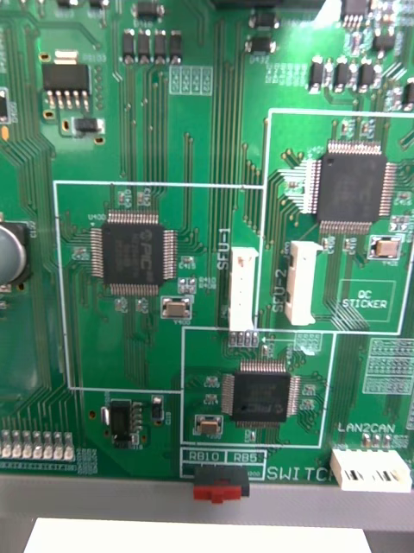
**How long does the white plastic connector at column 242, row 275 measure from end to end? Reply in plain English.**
Looks like 0.5 inches.

